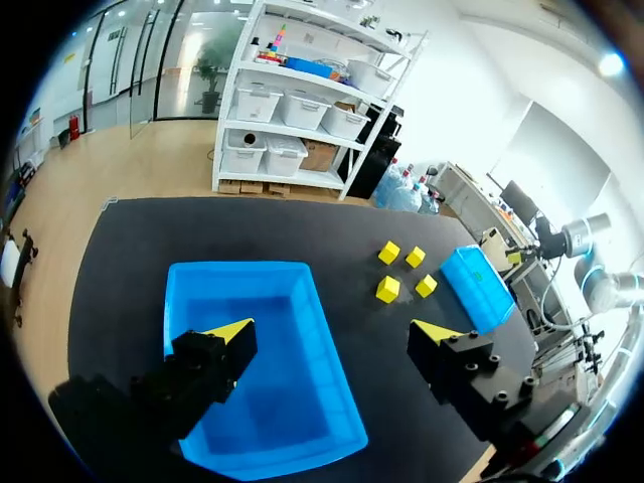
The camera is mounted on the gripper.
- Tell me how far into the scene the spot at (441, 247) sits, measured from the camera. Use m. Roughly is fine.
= 0.6
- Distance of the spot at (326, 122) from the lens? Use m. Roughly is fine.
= 1.4
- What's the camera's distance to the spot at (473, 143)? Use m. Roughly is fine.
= 2.4
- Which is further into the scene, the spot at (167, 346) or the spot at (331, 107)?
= spot at (331, 107)
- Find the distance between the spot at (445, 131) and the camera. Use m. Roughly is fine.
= 2.2
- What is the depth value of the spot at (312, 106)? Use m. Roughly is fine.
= 1.2
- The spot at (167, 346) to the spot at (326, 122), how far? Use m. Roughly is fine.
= 1.6
